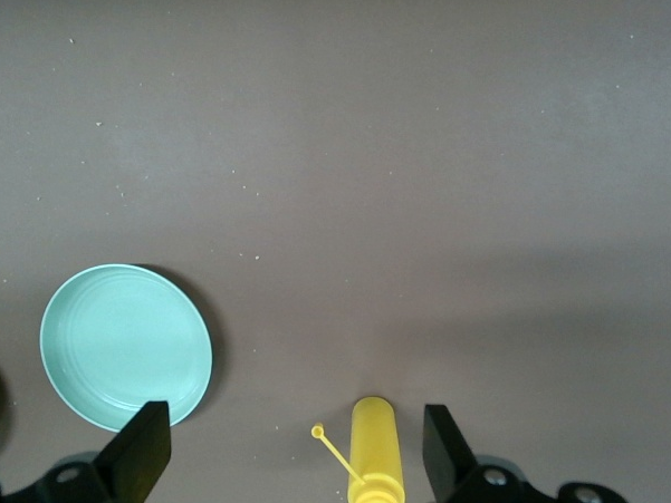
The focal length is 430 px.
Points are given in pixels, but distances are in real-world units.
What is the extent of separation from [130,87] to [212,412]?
375 mm

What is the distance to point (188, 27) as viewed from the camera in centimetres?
44.0

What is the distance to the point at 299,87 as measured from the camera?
0.441 m

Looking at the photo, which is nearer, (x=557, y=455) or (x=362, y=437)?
(x=362, y=437)

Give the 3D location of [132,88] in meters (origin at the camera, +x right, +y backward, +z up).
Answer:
(-0.216, -0.454, 0.173)

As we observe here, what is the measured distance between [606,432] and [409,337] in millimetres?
242

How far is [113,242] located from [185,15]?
0.256 meters

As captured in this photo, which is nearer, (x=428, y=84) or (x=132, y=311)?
(x=428, y=84)

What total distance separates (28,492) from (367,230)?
0.381 meters

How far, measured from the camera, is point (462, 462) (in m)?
0.113

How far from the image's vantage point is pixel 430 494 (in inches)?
19.78

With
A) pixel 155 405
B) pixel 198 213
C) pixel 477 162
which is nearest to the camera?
pixel 155 405

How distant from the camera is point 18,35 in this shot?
1.490 ft

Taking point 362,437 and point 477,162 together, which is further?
point 477,162

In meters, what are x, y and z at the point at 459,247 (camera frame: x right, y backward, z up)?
(0.129, -0.454, 0.005)

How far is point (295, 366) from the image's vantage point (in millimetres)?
489

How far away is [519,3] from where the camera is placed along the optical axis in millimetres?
416

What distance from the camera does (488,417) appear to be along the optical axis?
1.575ft

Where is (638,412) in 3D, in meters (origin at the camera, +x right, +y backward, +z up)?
(0.328, -0.466, -0.174)

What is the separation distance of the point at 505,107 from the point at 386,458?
0.353m

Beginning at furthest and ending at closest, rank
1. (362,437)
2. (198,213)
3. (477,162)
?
(198,213) > (477,162) > (362,437)

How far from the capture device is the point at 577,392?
0.467m

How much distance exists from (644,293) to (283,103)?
42.3 centimetres
